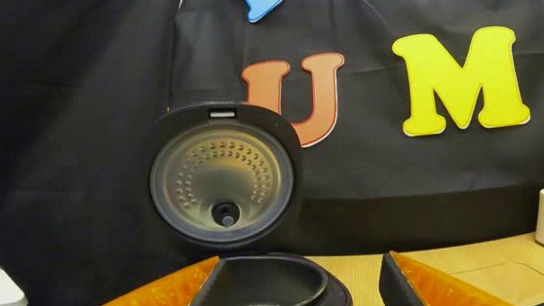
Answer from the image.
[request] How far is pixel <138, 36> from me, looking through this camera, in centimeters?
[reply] 92.1
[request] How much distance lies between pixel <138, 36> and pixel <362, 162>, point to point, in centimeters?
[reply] 85.3
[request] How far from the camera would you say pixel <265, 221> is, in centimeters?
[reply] 43.6
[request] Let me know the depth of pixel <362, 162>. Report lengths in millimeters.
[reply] 737
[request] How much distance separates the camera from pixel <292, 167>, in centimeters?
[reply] 41.2
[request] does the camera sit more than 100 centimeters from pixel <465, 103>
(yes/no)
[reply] No
